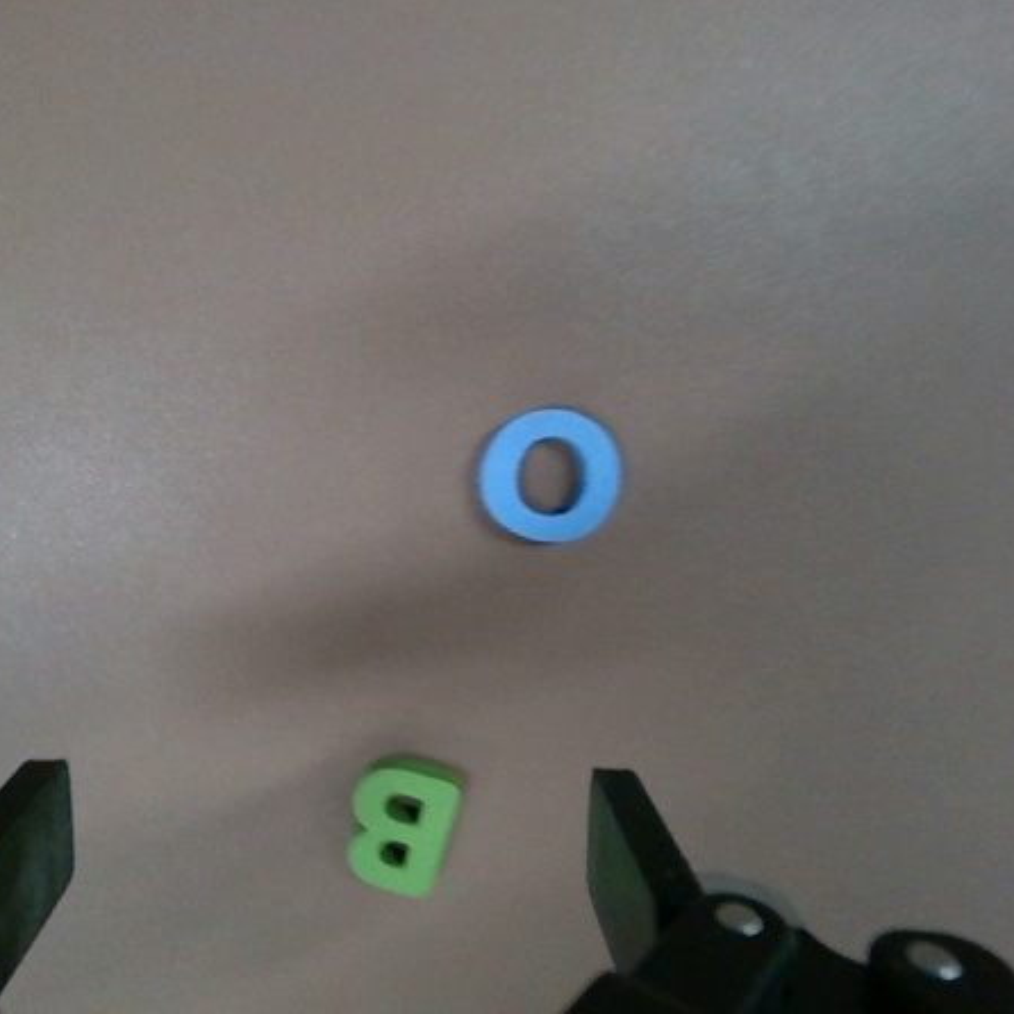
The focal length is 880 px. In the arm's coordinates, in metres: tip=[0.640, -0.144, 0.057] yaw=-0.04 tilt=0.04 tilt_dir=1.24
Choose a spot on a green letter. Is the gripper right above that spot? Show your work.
Green letter: pixel (408, 796)
Where the gripper would land: (344, 711)
Gap right in the picture ≈ 0.016 m
Gap up in the picture ≈ -0.022 m
Picture right, in the arm's axes = (cos(yaw), sin(yaw)) = (cos(-0.04), sin(-0.04)) = (0.999, -0.040)
Picture up, in the arm's axes = (-sin(yaw), cos(yaw)) = (0.040, 0.999)
Move = gap right × picture right + gap up × picture up = 0.016 × (0.999, -0.040) + (-0.022) × (0.040, 0.999) = (0.015, -0.023) m
New position = tip + move = (0.640, -0.144) + (0.015, -0.023) = (0.655, -0.167) m
Length of the move = √(0.015² + (-0.023)²) = 0.027 m
Lined up (within 0.02 m)? 0.027 ≥ 0.02, so no
